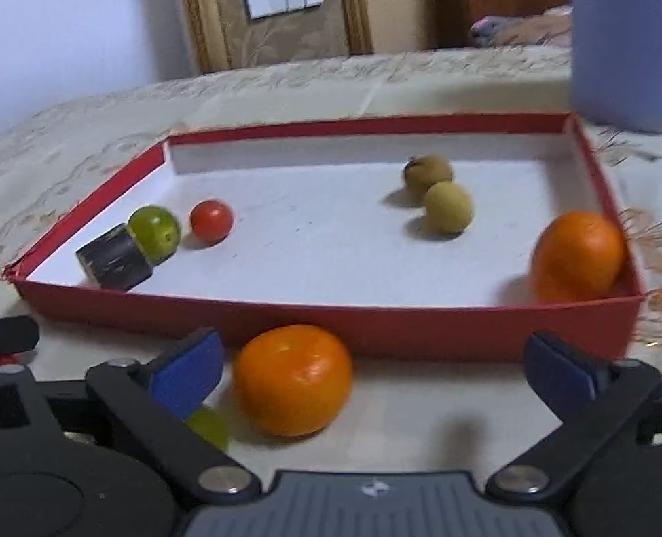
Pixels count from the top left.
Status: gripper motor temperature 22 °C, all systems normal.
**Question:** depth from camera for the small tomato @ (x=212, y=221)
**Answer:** Approx. 30.3cm

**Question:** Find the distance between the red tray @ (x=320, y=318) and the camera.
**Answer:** Approx. 19.6cm

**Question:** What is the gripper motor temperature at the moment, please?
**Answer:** The gripper motor temperature is 22 °C.

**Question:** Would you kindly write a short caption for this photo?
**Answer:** A robot gripper reaches towards an orange fruit in front of a shallow box holding more small items.

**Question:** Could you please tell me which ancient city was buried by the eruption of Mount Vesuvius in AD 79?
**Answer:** Pompeii.

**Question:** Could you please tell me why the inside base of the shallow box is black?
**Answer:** It's actually white, not black.

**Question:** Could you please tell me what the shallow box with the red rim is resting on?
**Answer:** The shallow box is resting on a surface covered with a pale, patterned cloth.

